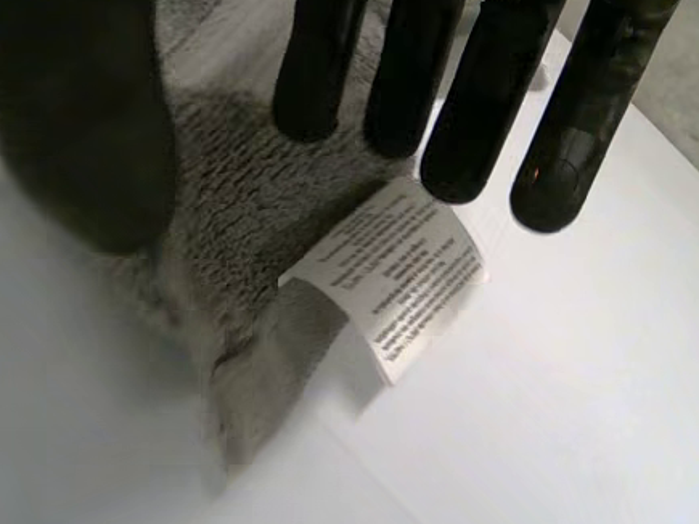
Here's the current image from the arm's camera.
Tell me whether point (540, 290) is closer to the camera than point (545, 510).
No.

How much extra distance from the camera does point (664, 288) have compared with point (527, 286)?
3.8 inches.

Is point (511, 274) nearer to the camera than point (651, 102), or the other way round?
Point (511, 274).

